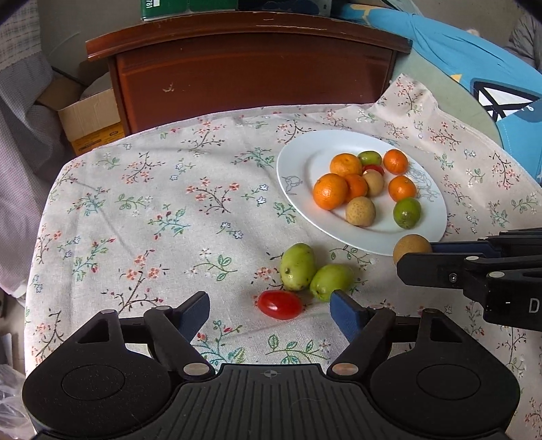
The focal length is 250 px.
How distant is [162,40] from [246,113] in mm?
164

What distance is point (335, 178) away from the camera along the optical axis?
0.724 ft

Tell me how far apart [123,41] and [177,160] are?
16.8cm

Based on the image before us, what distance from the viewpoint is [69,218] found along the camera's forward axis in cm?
21.6

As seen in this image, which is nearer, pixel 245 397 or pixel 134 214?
pixel 245 397

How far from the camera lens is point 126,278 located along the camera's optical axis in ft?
0.596

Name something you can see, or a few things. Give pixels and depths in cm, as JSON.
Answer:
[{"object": "tomato", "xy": [280, 304], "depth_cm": 16.5}, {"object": "floral cloth", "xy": [141, 210], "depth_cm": 23.2}, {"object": "white plate", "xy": [298, 162], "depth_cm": 27.7}]

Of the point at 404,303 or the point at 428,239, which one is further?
the point at 428,239

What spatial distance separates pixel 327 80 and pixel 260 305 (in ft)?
1.156

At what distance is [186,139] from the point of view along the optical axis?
1.029ft

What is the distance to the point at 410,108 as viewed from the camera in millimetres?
369

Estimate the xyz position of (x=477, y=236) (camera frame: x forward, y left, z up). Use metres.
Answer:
(0.232, -0.249, -0.016)

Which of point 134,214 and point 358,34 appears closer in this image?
point 134,214

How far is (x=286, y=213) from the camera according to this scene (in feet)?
0.780

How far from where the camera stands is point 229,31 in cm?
24.0

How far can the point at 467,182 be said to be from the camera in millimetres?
309

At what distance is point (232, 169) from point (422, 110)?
33.2 cm

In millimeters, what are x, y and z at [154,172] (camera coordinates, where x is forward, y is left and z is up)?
(273, 136, 58)
